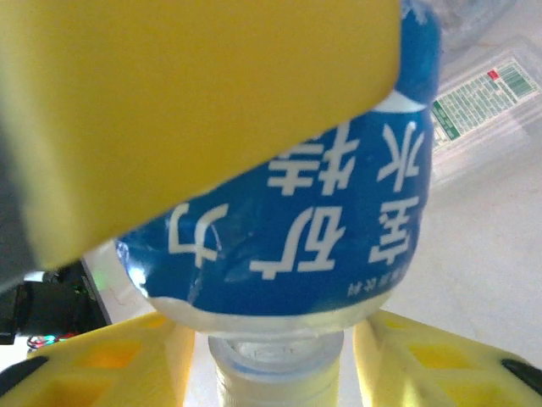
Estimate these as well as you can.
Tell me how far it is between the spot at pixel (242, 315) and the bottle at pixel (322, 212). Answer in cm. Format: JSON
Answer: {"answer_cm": 2.6}
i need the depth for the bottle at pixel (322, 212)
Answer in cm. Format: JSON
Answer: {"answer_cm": 5.9}
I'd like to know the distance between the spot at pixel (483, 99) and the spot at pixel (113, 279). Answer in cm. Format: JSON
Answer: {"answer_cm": 40.1}
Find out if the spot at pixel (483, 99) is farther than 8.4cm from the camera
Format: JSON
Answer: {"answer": true}
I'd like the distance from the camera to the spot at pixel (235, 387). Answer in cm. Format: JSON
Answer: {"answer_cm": 8.8}
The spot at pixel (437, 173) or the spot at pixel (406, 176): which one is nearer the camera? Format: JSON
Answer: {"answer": "spot at pixel (406, 176)"}
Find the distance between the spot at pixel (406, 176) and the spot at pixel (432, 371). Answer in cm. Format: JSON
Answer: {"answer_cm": 3.6}
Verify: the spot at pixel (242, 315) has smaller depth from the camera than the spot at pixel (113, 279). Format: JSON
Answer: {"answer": true}
